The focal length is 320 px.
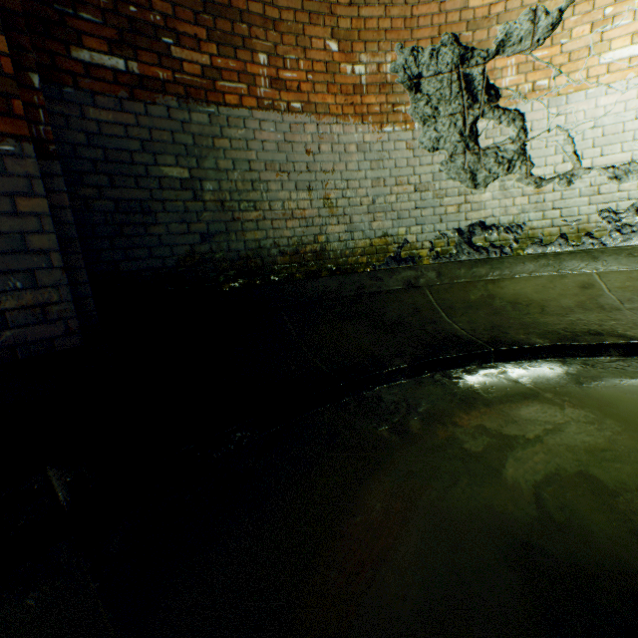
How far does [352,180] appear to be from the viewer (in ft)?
11.6

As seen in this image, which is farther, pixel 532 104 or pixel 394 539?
pixel 532 104

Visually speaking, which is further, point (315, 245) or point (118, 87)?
point (315, 245)

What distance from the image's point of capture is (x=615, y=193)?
326 centimetres

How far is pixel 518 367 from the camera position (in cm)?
234

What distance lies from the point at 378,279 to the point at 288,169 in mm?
1520

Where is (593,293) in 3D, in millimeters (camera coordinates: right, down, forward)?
(2680, -248, 3113)

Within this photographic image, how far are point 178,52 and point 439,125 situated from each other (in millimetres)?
2623

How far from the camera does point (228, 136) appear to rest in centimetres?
295

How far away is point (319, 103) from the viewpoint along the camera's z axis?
3.26 meters

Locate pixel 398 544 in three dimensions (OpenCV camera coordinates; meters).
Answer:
(0.26, 0.74, 1.04)

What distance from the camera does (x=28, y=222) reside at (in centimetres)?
165

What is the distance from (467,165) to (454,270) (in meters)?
1.17

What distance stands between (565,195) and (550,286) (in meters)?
1.01

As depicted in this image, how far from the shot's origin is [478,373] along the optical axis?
231cm

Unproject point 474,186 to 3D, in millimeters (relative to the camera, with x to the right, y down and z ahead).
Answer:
(1762, -1502, 3627)

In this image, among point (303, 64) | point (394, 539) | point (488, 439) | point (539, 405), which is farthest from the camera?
point (303, 64)

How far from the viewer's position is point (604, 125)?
10.4 feet

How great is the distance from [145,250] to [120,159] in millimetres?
697

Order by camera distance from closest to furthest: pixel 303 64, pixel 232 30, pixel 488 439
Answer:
pixel 488 439, pixel 232 30, pixel 303 64

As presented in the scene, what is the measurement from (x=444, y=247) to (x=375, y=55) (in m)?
2.14

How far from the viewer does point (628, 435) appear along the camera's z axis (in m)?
1.46

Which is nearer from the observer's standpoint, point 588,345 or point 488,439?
point 488,439
